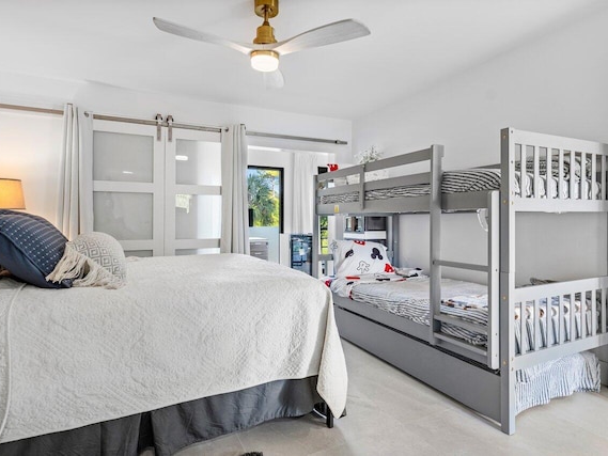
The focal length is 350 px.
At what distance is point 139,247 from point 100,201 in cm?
60

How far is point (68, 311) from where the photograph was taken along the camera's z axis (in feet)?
4.29

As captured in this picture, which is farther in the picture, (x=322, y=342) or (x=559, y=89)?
(x=559, y=89)

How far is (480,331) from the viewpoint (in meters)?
1.99

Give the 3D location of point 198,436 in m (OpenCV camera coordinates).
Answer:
(-0.48, 0.94, 1.58)

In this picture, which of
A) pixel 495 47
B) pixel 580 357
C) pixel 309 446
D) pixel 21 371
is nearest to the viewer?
pixel 21 371

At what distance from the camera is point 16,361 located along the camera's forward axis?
120 centimetres

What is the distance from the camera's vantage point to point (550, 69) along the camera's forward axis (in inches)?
105

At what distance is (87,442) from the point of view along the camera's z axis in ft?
4.42

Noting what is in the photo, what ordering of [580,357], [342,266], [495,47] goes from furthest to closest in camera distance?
[342,266], [495,47], [580,357]

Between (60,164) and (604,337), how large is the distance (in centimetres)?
454

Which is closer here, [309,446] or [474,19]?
[309,446]

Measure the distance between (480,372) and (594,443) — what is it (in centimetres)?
54

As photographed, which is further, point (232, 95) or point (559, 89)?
point (232, 95)

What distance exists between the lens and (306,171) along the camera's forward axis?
465cm

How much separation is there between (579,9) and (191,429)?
133 inches

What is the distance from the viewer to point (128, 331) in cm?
138

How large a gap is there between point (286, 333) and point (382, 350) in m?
1.36

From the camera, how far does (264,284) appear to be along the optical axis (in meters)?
1.71

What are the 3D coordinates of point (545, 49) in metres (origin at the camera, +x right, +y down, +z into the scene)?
(1.79, -1.33, 2.70)

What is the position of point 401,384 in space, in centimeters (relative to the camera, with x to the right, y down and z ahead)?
(64, 104, 237)

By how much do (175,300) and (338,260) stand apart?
2.41 m

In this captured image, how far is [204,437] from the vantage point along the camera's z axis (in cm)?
159
